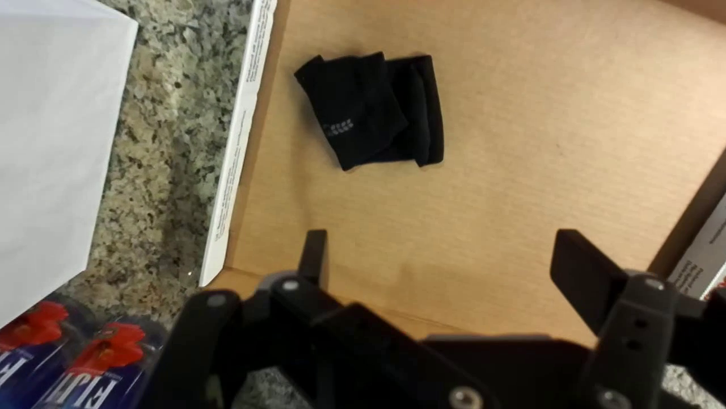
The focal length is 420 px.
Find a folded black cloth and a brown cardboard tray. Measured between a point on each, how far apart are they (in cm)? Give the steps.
Folded black cloth: at (363, 110), depth ≈ 31.0 cm
Brown cardboard tray: at (511, 199), depth ≈ 36.0 cm
Gap in the image plane ≈ 14.3 cm
Depth gap = 36.0 − 31.0 = 5.0 cm
Total distance = √(gap in the image plane² + depth gap²) = √(14.3² + 5.0²) = 15.1 cm
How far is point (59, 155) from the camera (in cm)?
28.7
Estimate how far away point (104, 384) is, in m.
0.329
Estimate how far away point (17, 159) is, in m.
0.252
